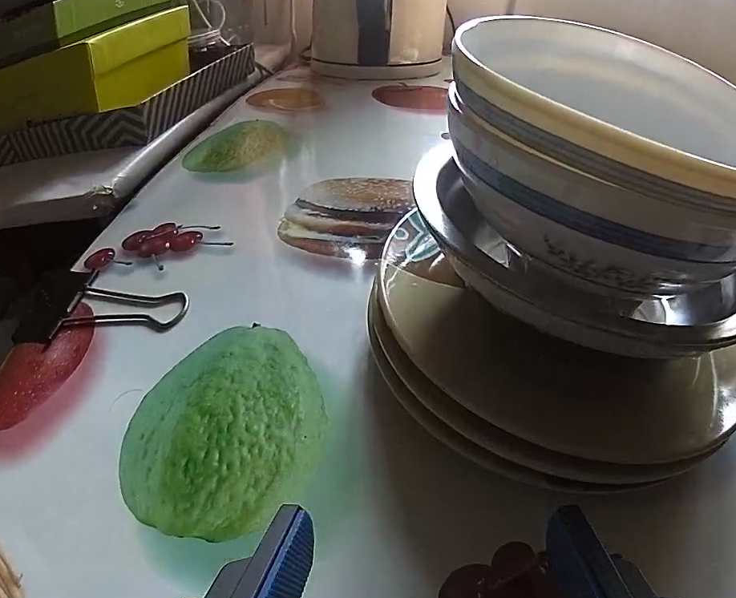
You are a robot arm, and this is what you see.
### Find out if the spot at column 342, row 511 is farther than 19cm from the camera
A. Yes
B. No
B

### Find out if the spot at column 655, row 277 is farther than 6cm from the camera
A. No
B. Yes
B

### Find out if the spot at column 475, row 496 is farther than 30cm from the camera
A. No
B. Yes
A

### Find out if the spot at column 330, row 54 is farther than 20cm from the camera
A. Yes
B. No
A

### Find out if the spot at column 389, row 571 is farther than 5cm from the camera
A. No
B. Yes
B

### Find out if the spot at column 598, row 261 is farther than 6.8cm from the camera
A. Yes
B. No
A

